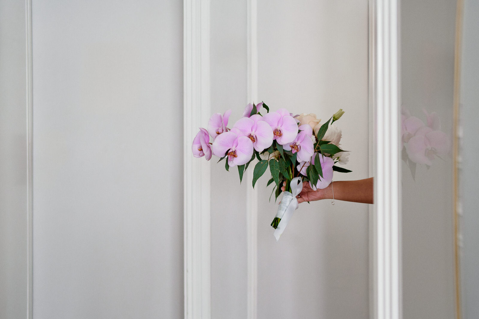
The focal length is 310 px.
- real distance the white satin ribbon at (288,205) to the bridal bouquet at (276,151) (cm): 14.0
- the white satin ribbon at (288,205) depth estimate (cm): 78.5
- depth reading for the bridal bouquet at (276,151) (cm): 79.0
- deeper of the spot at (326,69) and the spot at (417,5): spot at (326,69)
